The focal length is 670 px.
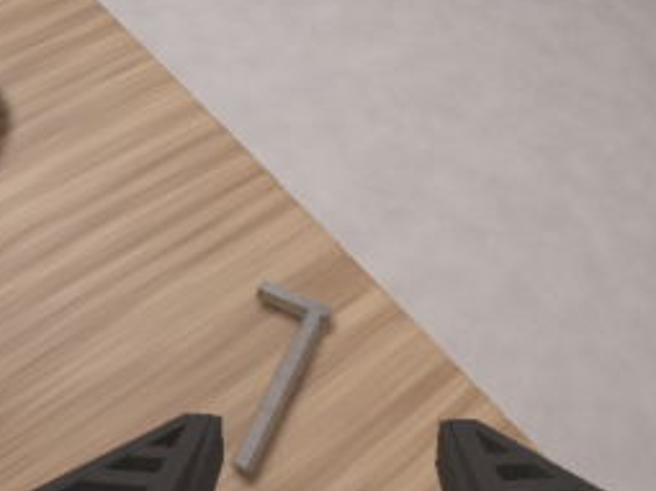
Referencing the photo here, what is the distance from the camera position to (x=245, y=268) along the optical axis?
164 millimetres

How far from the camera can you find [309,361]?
0.500ft

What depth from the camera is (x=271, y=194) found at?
0.178m

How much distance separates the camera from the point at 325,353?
15.4cm

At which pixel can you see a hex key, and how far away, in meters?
(281, 374), 0.145 meters

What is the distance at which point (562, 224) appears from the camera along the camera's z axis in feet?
3.377

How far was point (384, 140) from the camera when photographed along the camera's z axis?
3.556 ft

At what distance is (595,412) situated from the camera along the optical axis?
0.848 m

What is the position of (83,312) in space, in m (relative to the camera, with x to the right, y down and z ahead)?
(-0.058, 0.016, 0.152)

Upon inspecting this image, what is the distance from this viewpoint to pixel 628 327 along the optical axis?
0.933 metres
